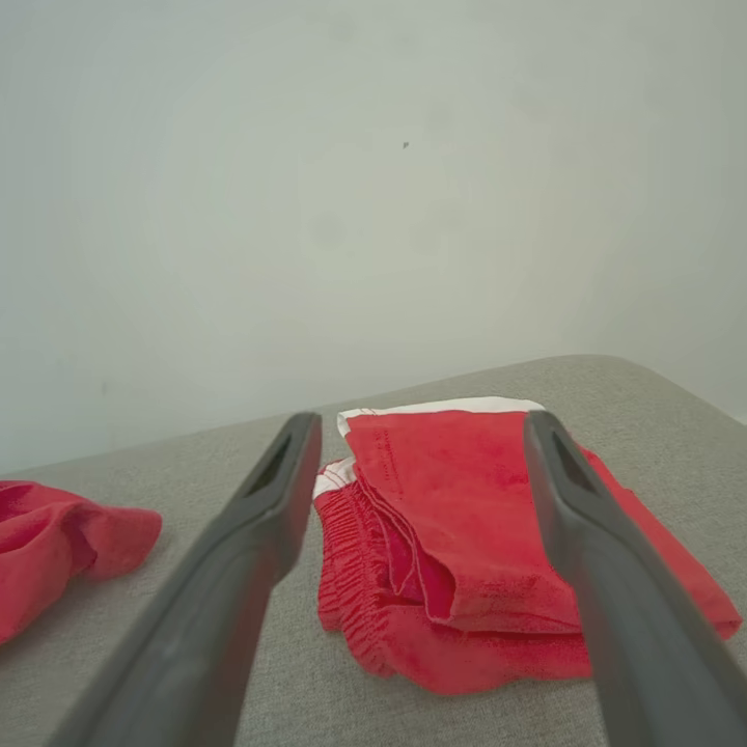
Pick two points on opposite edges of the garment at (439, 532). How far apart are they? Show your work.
Actual size ≈ 14.0 cm
Edges: (421, 405), (462, 692)
Size in the image = √((462 − 421)² + (692 − 405)²) = 290 px
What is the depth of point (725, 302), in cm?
70.0
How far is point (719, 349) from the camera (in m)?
0.732
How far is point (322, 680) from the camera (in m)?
0.206
